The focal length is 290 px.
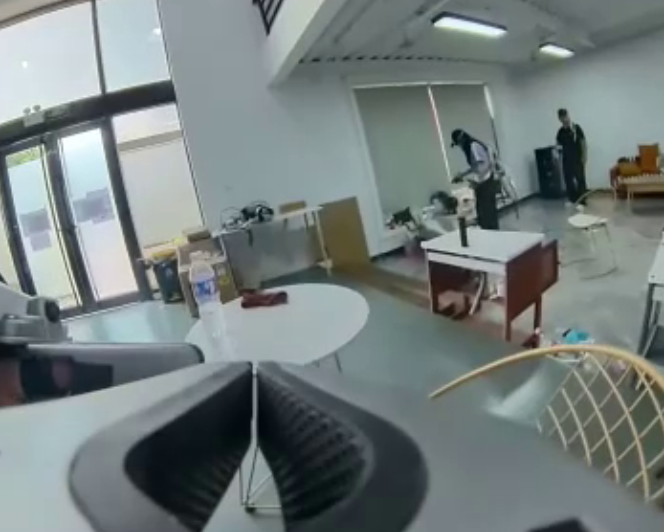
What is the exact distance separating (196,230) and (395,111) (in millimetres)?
3554

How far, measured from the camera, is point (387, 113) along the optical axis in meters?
4.198

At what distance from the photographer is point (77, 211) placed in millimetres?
2506

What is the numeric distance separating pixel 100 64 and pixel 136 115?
93.0cm

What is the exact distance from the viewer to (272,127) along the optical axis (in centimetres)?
326.6

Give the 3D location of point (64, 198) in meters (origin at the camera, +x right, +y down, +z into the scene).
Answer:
(-3.150, -0.732, 2.384)

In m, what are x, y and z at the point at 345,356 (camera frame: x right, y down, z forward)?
(0.093, 0.557, 1.802)

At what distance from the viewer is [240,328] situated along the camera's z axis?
2.356 ft

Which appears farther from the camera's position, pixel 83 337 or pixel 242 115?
pixel 242 115

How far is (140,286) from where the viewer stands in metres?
2.981

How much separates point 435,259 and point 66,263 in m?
3.888

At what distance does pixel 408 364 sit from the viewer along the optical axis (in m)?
1.634

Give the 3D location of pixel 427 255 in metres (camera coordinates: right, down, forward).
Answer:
(0.625, -0.060, 1.928)

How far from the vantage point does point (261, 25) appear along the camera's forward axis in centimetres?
292.8

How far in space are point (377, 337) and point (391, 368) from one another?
321 millimetres

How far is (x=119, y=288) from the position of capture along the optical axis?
2921mm

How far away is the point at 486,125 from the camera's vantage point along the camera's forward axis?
5.443 meters

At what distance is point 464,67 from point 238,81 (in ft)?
14.785

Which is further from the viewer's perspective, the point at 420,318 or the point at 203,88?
the point at 203,88

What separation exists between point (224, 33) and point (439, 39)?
10.012ft
